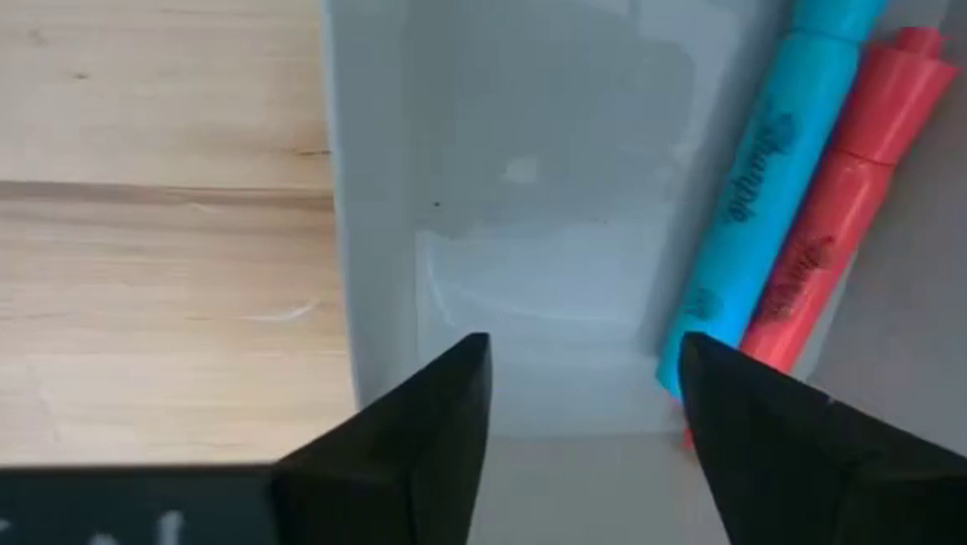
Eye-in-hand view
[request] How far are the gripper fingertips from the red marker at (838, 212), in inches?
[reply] 2.8 inches
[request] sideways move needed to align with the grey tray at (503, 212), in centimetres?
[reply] left by 1.9 centimetres
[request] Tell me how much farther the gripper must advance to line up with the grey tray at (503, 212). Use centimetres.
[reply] 3.2 centimetres
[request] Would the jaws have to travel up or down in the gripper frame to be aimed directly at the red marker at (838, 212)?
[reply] up
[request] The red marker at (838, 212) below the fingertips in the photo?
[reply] nope
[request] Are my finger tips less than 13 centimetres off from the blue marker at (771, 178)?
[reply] yep
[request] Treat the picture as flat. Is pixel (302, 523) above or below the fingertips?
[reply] below
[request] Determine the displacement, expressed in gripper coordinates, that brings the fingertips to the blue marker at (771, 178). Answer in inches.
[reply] right by 1.7 inches, then up by 1.3 inches, then forward by 1.1 inches
